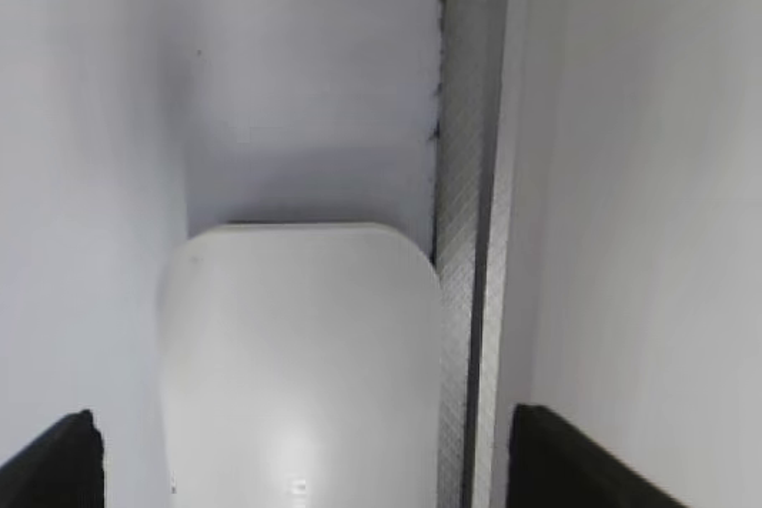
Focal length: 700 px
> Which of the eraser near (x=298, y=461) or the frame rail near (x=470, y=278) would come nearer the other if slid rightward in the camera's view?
the eraser
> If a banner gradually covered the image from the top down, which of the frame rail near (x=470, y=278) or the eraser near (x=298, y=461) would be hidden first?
the frame rail
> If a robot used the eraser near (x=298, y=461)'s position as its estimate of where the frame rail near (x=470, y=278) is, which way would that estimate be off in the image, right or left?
left
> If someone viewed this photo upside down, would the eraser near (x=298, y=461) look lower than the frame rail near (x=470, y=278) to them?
no
